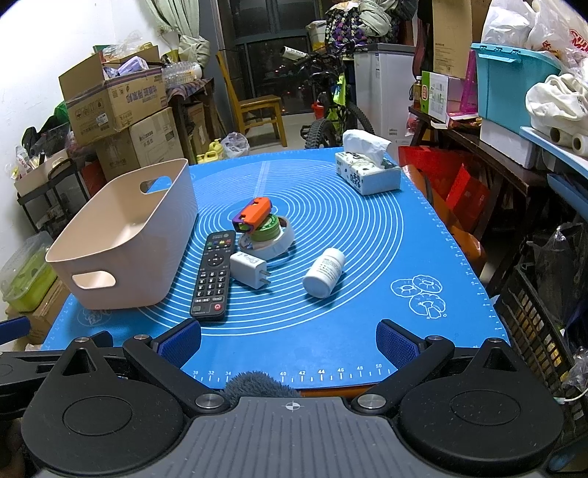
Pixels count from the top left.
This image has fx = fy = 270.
The white pill bottle @ (325,271): how long, in m? About 0.069 meters.
Can you tell whether the white charger plug @ (247,270) is broader than 0.03 meters? (yes/no) Yes.
Estimate the white pill bottle @ (325,271)'s real width, not how big it looks in the image. In m, please. About 0.037 meters, judging by the image.
Please estimate how far the blue mat @ (349,227) lies from the empty beige bin @ (124,243). In m, please. Straight line: 0.339 meters.
Can you measure the green tape roll @ (266,228) to the tissue box @ (369,173), in m? 0.244 meters
How far does the bicycle @ (330,110) sit from the white charger plug @ (247,270), in m? Close to 1.072 meters.
